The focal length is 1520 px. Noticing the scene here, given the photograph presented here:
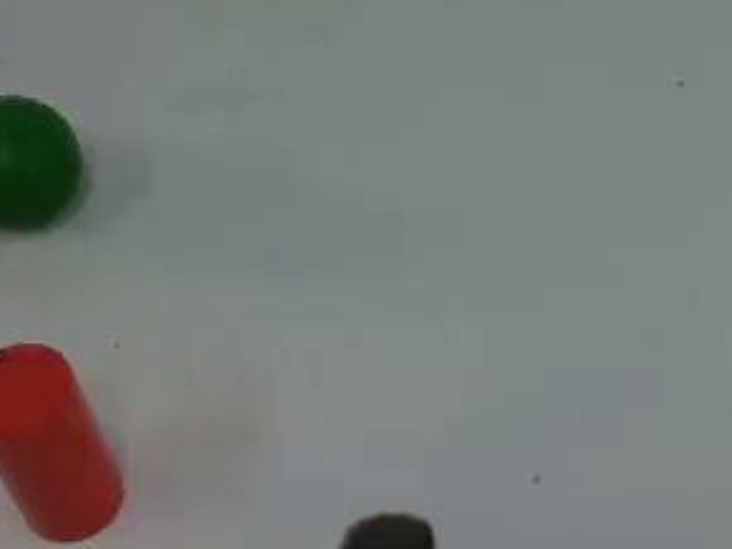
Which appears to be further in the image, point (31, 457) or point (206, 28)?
point (206, 28)

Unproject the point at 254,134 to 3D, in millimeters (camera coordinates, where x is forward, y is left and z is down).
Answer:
(543, 39, -50)

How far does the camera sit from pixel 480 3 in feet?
1.887

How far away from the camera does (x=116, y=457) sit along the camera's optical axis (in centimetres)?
46.6

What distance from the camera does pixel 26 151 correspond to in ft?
1.647

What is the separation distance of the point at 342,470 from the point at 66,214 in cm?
14.3

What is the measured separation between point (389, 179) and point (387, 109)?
0.112 ft

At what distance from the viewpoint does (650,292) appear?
0.483 metres

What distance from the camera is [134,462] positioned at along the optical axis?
46.4cm

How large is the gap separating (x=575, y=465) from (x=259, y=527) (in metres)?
0.093

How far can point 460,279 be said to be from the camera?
1.621 feet

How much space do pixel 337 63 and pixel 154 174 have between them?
0.080 meters

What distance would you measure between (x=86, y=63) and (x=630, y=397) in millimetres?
245

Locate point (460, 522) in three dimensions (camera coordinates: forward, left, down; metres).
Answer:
(0.440, -0.027, 0.071)

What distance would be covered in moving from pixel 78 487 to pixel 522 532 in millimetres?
123

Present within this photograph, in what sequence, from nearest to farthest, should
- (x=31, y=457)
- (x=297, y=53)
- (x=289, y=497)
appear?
(x=31, y=457) → (x=289, y=497) → (x=297, y=53)

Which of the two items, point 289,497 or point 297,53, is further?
point 297,53

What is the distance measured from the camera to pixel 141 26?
23.01 inches

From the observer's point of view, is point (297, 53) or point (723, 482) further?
point (297, 53)

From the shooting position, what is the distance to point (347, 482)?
452 mm

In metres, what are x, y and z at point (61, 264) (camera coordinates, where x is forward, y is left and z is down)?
(0.515, 0.099, -0.004)

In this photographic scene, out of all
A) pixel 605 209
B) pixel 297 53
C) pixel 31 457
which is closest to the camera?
pixel 31 457

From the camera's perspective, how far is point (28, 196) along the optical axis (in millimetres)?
504
